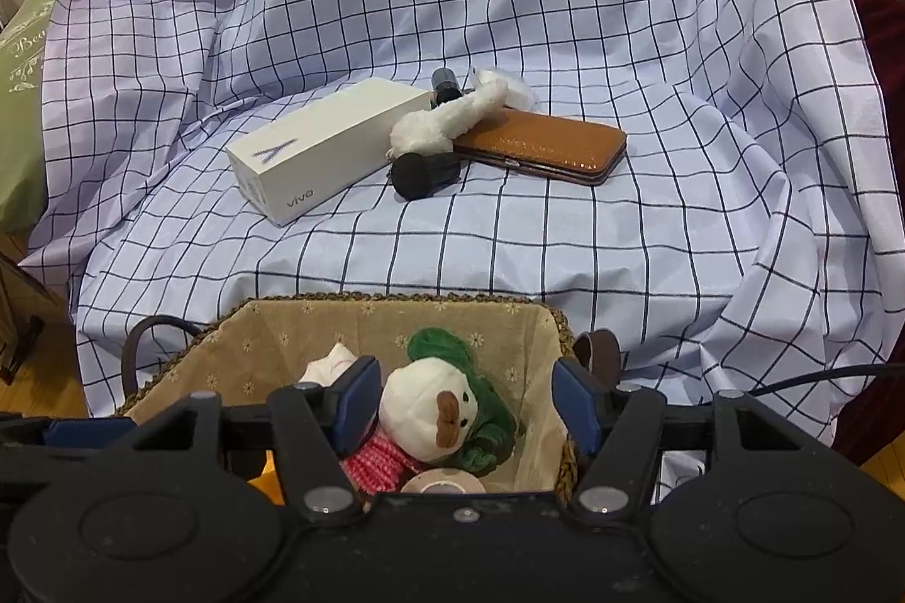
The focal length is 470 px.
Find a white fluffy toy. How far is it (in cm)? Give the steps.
Pixel: (423, 131)
Edge pixels: (390, 148), (504, 103)
Span in pixels = sqrt((504 - 390)**2 + (148 - 103)**2) = 123 px
Physical span ~ 10.4 cm
Distance = focal length * physical span / span in pixels = 470 * 10.4 / 123 = 39.7 cm
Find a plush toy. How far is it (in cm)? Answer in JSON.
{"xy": [444, 412], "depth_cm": 22.9}
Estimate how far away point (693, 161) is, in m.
0.353
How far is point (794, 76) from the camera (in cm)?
27.0
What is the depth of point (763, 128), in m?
0.344
